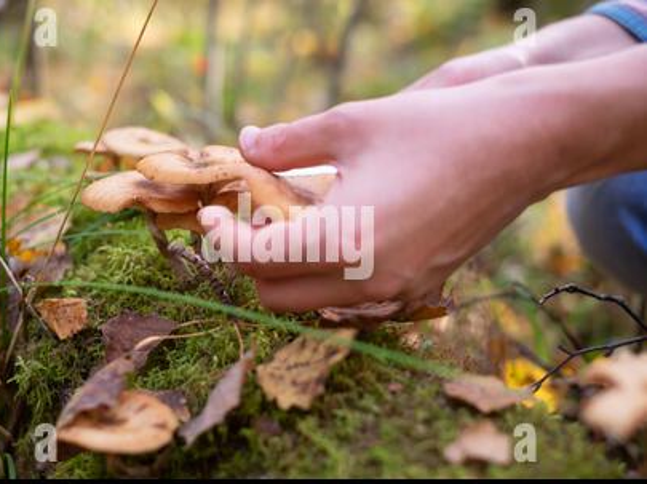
Input: Guess how far the cluster of mushroom at (x=189, y=179) is from the lens. I need it in millimeters.
Output: 452 millimetres
Input: Give me the range from the camera to the mushroom at (x=224, y=173). I need it in millimeters.
Output: 449 millimetres
Input: How far off is the fallen leaf at (x=385, y=312) from whoever took this picture in millimeters?
Output: 457 millimetres
